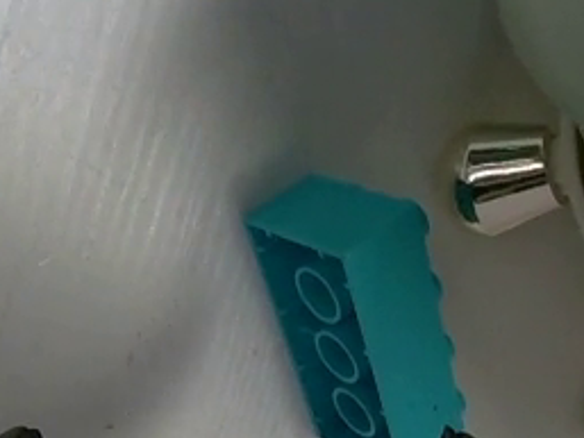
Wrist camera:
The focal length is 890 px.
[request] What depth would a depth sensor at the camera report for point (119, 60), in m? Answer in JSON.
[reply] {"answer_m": 0.156}
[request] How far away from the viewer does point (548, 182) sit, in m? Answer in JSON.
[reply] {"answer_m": 0.203}
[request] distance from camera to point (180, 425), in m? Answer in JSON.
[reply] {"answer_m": 0.182}
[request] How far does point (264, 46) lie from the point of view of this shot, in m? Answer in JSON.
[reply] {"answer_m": 0.174}
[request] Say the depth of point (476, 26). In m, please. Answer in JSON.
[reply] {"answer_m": 0.209}
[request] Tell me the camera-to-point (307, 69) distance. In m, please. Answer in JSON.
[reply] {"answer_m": 0.182}
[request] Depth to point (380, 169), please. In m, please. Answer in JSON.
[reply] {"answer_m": 0.201}
